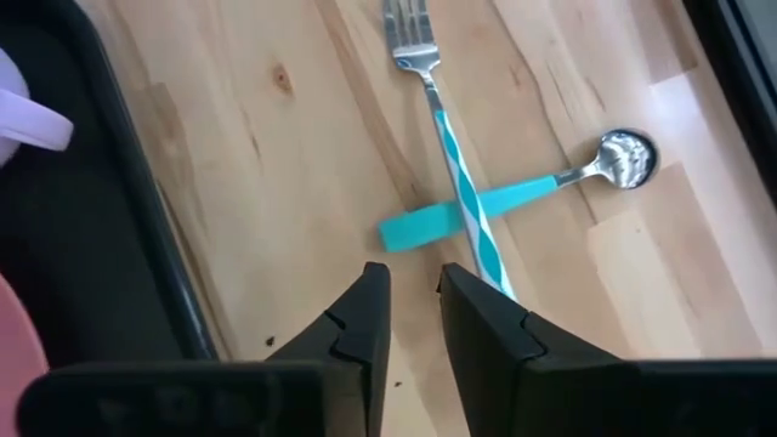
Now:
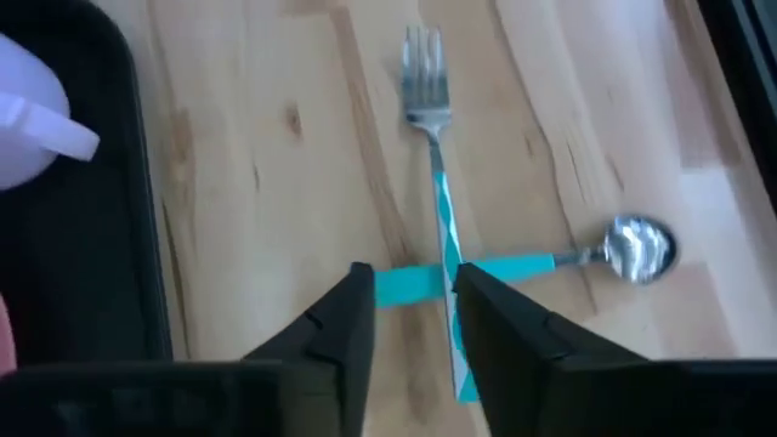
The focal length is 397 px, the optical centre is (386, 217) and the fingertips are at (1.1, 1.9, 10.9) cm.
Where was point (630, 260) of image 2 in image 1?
[619, 170]
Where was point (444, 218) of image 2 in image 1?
[452, 155]
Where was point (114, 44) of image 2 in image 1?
[79, 28]
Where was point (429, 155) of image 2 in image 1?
[425, 98]
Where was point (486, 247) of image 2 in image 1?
[490, 177]
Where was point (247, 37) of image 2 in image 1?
out of view
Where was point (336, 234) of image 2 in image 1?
[345, 189]
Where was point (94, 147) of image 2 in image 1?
[67, 134]
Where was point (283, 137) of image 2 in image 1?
[273, 98]
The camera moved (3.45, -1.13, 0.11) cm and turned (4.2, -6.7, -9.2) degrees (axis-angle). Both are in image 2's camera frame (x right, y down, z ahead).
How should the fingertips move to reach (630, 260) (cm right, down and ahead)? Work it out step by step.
In image 1: (619, 170)
Lens distortion: small
With the camera's turn undone = (619, 170) rotated by (-4.2, 6.7, 9.2) degrees = (688, 241)
Shift in x = 688 - 630 = 58 px
Pixels from centre = 688 - 386 = 302 px
Depth = (focal length × move right - pixels from centre × move ahead) / shift = (397 × 3.45 - 302 × 0.11) / 58 = (1369.65 - 33.22) / 58 = 1336.43 / 58 = 23.0 cm
Right of the camera ≈ 14.3 cm
Down from the camera ≈ 2.5 cm
From the fingertips = (right, down, depth) - fingertips = (14.3, 2.5, 23.0) - (1.1, 1.9, 10.9) = (13.2, 0.6, 12.1) cm
Would the fingertips close on that exact spot? no
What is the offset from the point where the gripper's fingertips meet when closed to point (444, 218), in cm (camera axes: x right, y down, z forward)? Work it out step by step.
In image 1: (452, 155)
Lens distortion: small
With the camera's turn undone = (452, 155) rotated by (-4.2, 6.7, 9.2) degrees = (507, 198)
Shift in x = 507 - 444 = 63 px
Pixels from centre = 507 - 386 = 121 px
Depth = (focal length × move right - pixels from centre × move ahead) / shift = (397 × 3.45 - 121 × 0.11) / 63 = (1369.65 - 13.31) / 63 = 1356.34 / 63 = 21.5 cm
Right of the camera = (x - centre x) × depth / focal length = (444 - 386) × 21.5 / 397 = 3.1 cm
Down from the camera = (y - centre y) × depth / focal length = (218 - 217) × 21.5 / 397 = 0.1 cm
From the fingertips = (right, down, depth) - fingertips = (3.1, 0.1, 21.5) - (1.1, 1.9, 10.9) = (2.0, -1.8, 10.6) cm
Would the fingertips close on that exact spot? no
